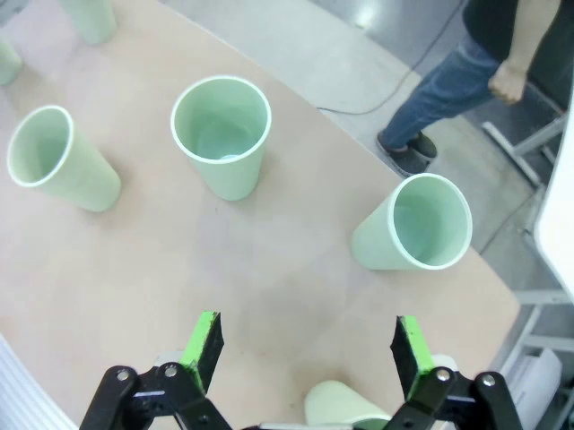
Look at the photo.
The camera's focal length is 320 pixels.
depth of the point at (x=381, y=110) The camera is 155.0 cm from the point at (x=381, y=110).
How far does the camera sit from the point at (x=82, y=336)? Close to 37.0 cm.
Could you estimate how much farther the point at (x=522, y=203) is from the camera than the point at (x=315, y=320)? 114.5 cm behind.
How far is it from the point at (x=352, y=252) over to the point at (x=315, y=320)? I'd say 10.3 cm.
